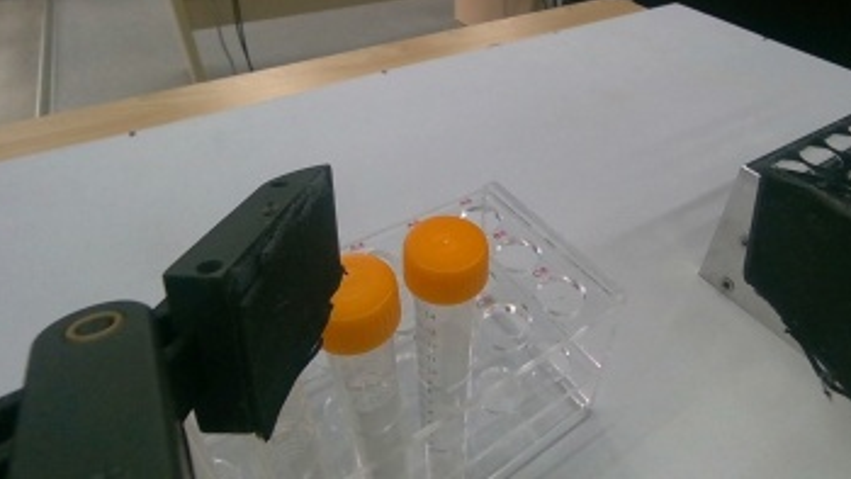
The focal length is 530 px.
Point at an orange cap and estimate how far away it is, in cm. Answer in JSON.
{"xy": [448, 244], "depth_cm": 12.7}
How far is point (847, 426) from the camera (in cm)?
22.3
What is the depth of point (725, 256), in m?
0.27
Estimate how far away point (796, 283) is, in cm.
7.6
